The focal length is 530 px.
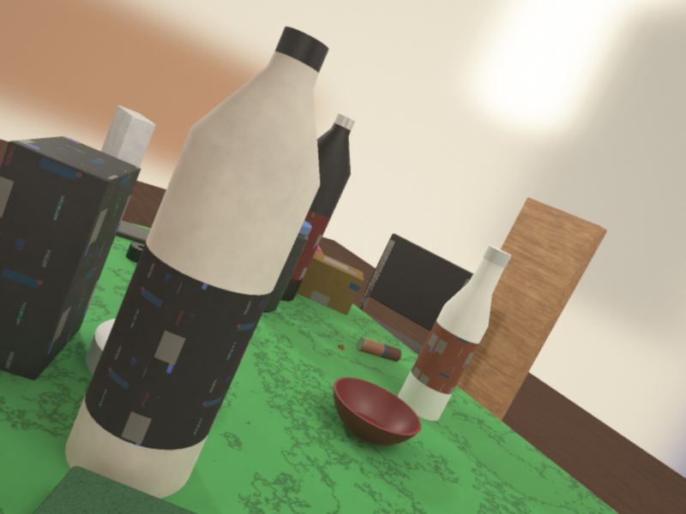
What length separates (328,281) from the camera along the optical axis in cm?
94.7

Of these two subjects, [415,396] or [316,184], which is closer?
[316,184]

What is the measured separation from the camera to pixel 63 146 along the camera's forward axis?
426 millimetres

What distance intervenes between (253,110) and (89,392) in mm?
212

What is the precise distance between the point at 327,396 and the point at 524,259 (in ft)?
6.45

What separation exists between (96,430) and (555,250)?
2.24m

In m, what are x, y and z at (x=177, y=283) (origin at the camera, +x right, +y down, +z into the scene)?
(-0.098, 0.016, 0.314)

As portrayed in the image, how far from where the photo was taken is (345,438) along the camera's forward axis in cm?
54.1

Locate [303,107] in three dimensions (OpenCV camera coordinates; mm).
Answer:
(-24, -90, 321)

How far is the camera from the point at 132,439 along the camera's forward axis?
1.091ft

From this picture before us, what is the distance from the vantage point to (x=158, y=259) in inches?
12.55

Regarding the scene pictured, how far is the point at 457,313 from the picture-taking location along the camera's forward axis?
65.7cm

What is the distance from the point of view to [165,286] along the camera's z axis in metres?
0.32

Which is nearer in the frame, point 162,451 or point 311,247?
point 162,451

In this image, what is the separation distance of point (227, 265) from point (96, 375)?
0.12 metres

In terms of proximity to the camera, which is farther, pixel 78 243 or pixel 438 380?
pixel 438 380

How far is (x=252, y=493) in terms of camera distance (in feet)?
1.32
